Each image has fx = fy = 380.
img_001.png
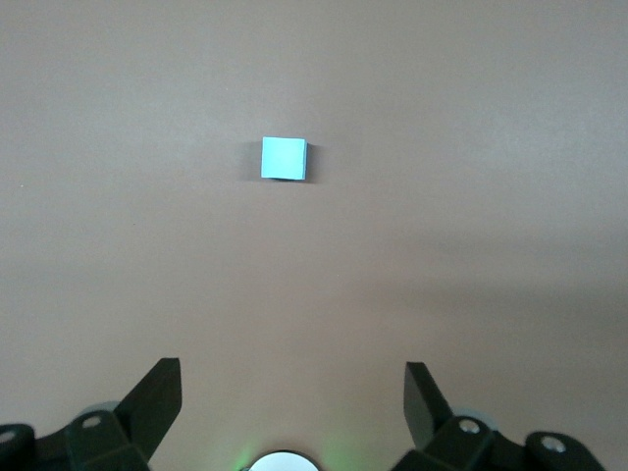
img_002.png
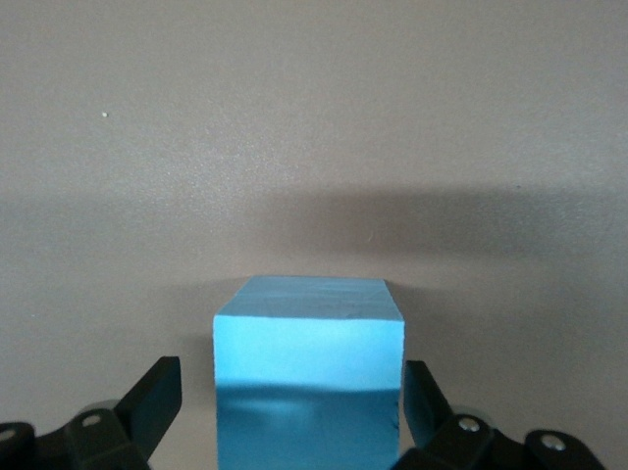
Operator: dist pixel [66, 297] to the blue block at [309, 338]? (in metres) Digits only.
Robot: 0.134
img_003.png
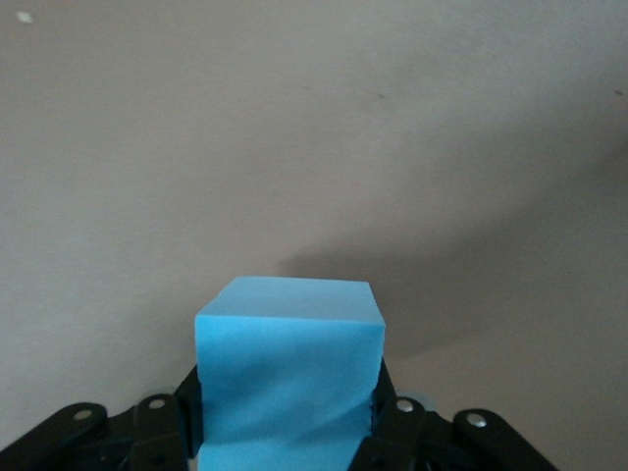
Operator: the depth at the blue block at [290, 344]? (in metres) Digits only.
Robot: 0.118
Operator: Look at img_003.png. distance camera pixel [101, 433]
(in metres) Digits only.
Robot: 0.103
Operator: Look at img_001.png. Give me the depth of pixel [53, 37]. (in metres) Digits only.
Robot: 0.590
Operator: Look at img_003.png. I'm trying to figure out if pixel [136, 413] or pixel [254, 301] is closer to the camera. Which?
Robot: pixel [136, 413]
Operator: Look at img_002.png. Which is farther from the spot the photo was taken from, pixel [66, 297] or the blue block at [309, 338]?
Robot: pixel [66, 297]
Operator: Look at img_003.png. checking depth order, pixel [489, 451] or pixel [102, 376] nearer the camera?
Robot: pixel [489, 451]
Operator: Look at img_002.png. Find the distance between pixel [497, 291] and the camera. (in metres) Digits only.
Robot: 0.166
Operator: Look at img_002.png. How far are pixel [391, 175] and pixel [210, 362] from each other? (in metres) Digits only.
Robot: 0.118
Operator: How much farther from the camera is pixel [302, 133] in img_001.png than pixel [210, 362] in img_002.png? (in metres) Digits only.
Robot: 0.422
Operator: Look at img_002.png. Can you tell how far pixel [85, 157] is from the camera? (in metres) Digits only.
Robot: 0.171
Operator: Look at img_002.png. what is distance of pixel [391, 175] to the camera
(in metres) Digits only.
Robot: 0.164
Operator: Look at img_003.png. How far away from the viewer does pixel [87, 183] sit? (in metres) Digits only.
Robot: 0.202
